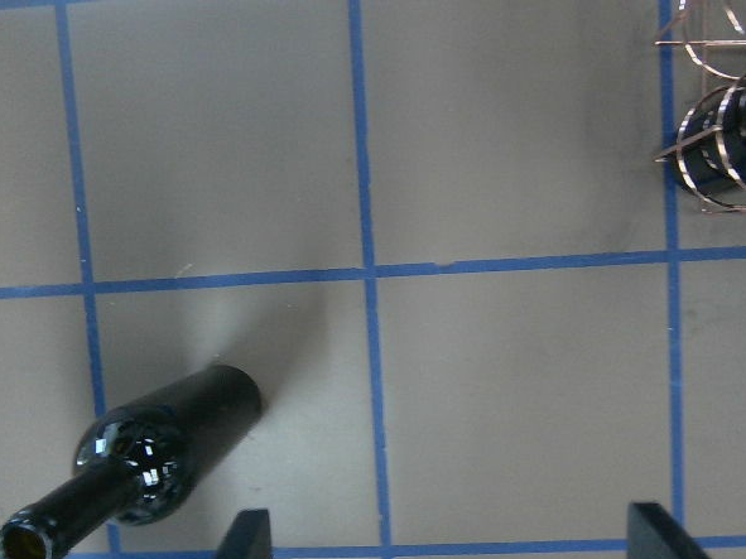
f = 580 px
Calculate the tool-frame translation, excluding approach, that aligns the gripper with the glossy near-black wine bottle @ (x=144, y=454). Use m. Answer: 0.157 m to the left and 0.042 m down
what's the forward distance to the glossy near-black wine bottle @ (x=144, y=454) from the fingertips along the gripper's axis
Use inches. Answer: 6.5 in
